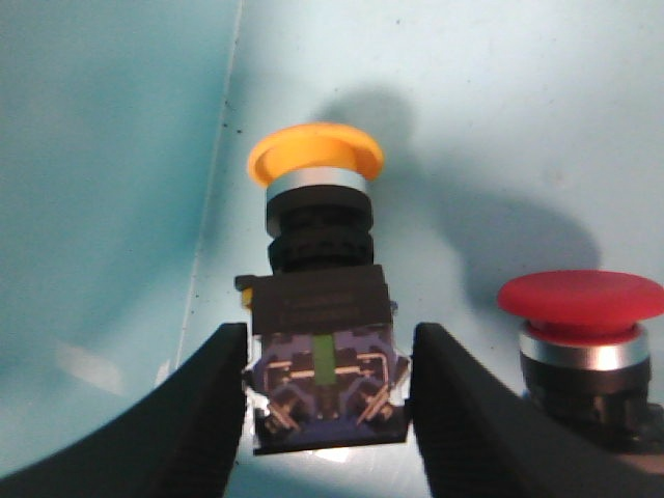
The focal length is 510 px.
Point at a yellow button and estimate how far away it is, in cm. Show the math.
Location: (311, 147)
Endpoints: (249, 156), (380, 149)
Span in the image = sqrt((380 - 249)^2 + (156 - 149)^2) = 131 px
Physical span: about 3.9 cm
Distance from the camera = focal length * physical span / span in the image = 510 * 3.9 / 131 = 15.2 cm
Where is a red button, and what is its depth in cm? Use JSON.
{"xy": [581, 301], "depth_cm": 11.4}
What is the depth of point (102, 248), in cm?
14.1
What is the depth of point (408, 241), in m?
0.166
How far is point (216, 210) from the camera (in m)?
0.182
